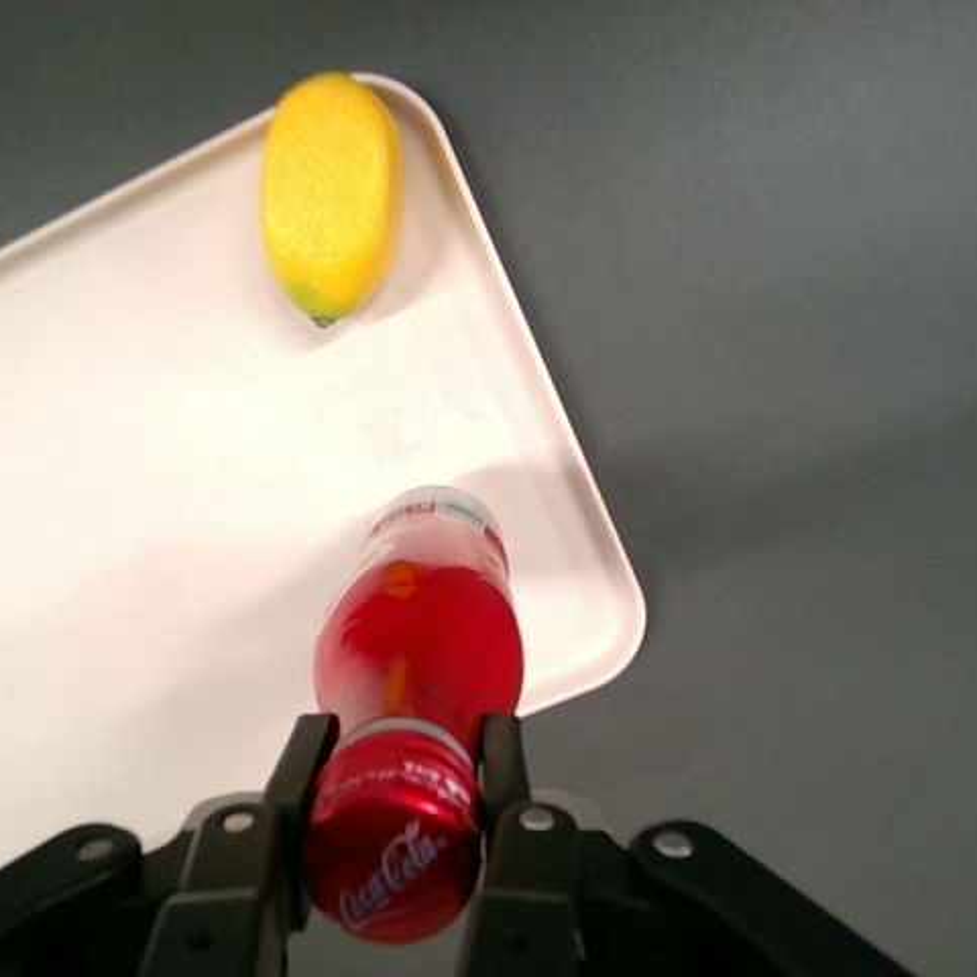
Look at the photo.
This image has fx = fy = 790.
If the arm drove the camera straight at either of the coke bottle at [420, 652] or the yellow fruit at [330, 196] at the same speed, which would leave more time to stop before impact?
the yellow fruit

Sliding a ruler held flat across the picture from its top edge downward, which of the yellow fruit at [330, 196] or the coke bottle at [420, 652] does the ruler reach first?
the yellow fruit

If two balls were rolled at equal speed straight from the camera, one to the yellow fruit at [330, 196] and one to the coke bottle at [420, 652], which object would be hit first, the yellow fruit at [330, 196] or the coke bottle at [420, 652]?
the coke bottle

